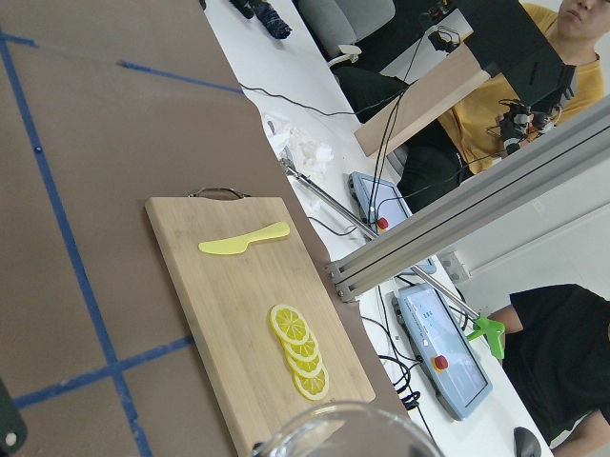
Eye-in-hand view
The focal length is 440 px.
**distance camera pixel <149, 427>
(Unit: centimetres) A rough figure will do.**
40 cm

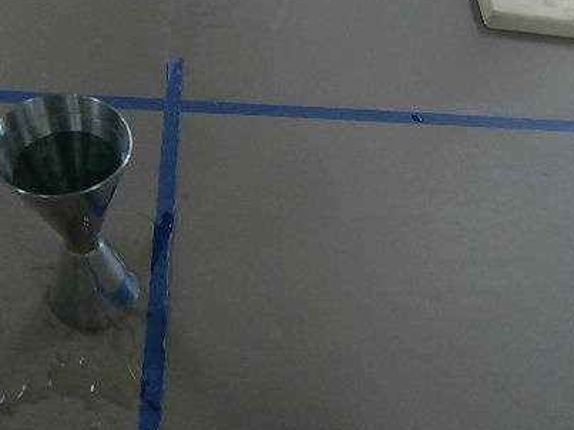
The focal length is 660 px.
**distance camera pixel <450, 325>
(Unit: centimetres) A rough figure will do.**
35 cm

